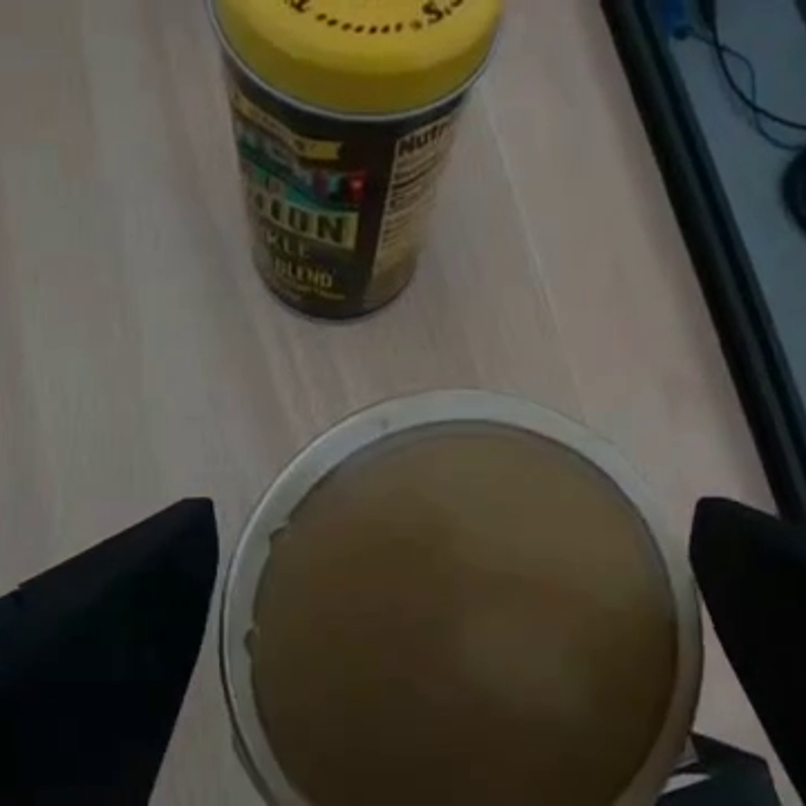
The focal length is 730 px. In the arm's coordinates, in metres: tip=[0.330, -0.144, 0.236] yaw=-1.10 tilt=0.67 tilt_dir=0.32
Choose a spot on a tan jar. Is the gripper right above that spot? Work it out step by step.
Tan jar: at (460, 603)
Where the gripper would land: (457, 530)
Error right in the picture ~ -0.002 m
Error up in the picture ~ -0.011 m
Picture right, in the arm's axes = (cos(yaw), sin(yaw)) = (cos(-1.10), sin(-1.10)) = (0.454, -0.891)
Picture up, in the arm's axes = (-sin(yaw), cos(yaw)) = (0.891, 0.454)
Move = error right * picture right + error up * picture up = -0.002 * (0.454, -0.891) + (-0.011) * (0.891, 0.454) = (-0.011, -0.003) m
New position = tip + move = (0.330, -0.144) + (-0.011, -0.003) = (0.319, -0.147) m
Length of the move = sqrt((-0.011)**2 + (-0.003)**2) = 0.011 m
Lined up (within 0.02 m)? 0.011 < 0.02, so yes
